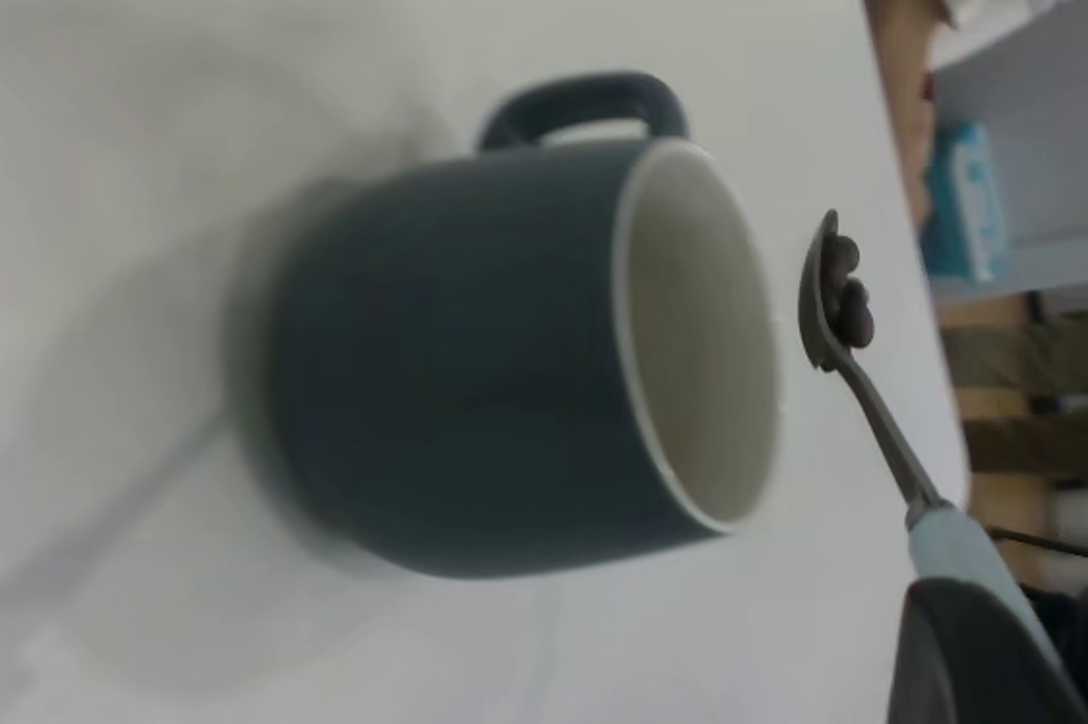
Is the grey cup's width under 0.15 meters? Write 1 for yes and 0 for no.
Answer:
1
